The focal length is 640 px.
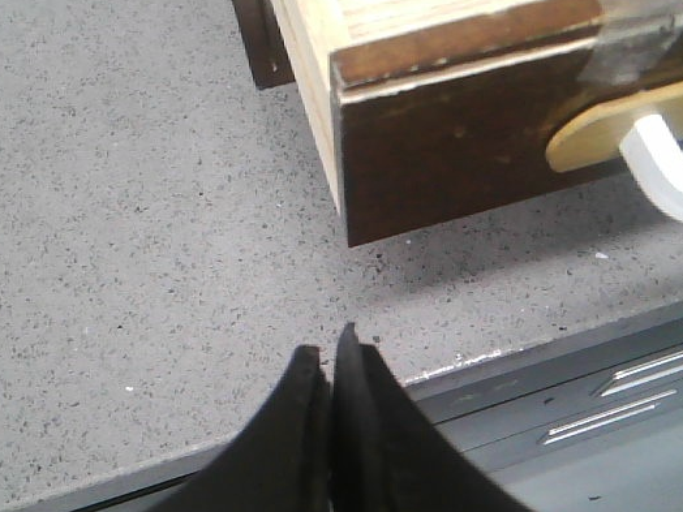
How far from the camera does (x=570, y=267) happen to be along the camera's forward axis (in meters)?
0.301

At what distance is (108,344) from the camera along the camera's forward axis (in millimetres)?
298

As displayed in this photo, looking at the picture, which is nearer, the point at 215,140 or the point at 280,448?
the point at 280,448

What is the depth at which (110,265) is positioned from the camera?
31.6cm

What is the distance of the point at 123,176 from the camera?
338 millimetres

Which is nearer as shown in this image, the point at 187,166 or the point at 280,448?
the point at 280,448

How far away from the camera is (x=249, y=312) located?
0.301 meters

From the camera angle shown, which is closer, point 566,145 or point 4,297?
point 566,145

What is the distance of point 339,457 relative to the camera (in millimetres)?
107

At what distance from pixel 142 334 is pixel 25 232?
3.46 inches

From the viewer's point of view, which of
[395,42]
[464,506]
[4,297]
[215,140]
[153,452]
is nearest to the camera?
[464,506]

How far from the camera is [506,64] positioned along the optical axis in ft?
0.425

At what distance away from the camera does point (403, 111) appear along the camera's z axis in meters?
0.135

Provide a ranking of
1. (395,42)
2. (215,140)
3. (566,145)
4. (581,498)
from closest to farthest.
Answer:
(395,42)
(566,145)
(215,140)
(581,498)

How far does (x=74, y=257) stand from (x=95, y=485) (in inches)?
4.34

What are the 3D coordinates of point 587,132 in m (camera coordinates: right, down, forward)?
(0.061, -0.031, 0.159)

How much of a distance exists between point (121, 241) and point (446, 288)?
6.39 inches

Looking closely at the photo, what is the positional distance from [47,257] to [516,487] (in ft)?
2.956

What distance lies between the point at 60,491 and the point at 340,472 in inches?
8.41

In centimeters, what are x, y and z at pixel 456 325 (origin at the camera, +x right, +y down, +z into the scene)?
(5.3, 3.1, 29.2)

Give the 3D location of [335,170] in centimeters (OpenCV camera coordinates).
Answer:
(-0.2, -2.3, 17.3)

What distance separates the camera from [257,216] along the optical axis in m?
0.323

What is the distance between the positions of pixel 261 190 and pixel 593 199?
0.544ft
